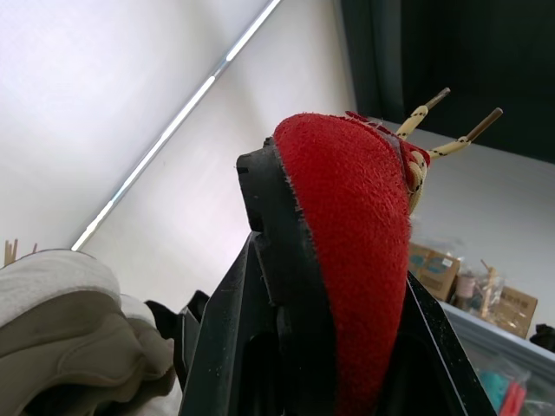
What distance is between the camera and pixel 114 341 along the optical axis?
218 millimetres

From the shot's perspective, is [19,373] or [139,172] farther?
[139,172]

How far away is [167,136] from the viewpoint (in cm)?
121.7

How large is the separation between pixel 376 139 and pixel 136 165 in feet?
3.996

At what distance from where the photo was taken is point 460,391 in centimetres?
5.4

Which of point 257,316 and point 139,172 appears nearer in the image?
point 257,316

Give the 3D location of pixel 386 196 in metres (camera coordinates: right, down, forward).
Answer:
(0.020, -0.001, 0.064)

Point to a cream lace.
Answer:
(415, 169)

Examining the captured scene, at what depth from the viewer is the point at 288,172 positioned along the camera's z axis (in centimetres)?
6.6

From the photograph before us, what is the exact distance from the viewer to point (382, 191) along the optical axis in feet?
0.210

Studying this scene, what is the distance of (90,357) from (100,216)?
1.046 meters

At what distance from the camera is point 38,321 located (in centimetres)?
20.4

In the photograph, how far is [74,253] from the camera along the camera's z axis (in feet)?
0.824

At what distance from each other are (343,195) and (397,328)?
0.083 ft

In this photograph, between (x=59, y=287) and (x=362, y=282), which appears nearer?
(x=362, y=282)

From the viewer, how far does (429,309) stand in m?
0.067

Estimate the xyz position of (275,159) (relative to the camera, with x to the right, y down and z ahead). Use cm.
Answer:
(-0.1, -0.9, 7.2)
